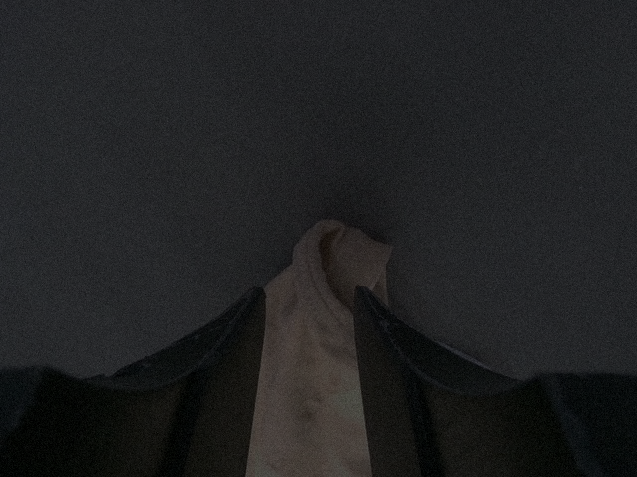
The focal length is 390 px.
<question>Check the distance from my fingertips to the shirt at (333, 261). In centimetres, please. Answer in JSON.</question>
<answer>{"answer_cm": 3.9}</answer>
